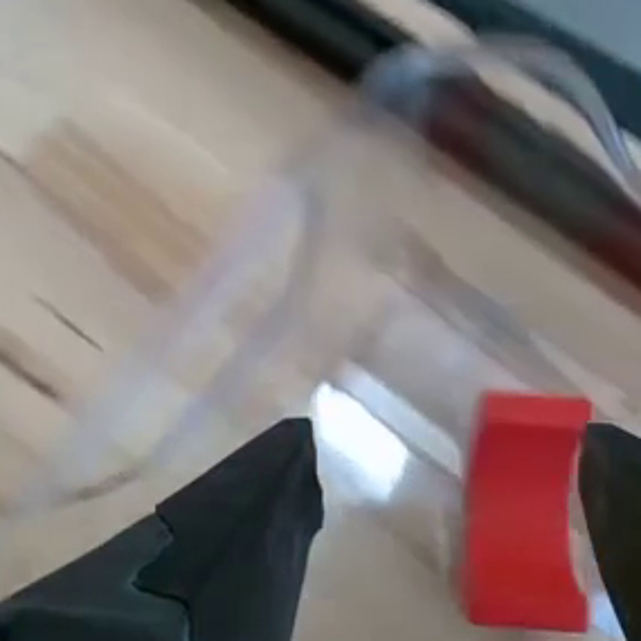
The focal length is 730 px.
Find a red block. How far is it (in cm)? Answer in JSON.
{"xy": [522, 592], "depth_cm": 19.8}
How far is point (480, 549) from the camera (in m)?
0.21
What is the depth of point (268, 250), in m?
0.24
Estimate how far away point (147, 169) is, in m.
0.25
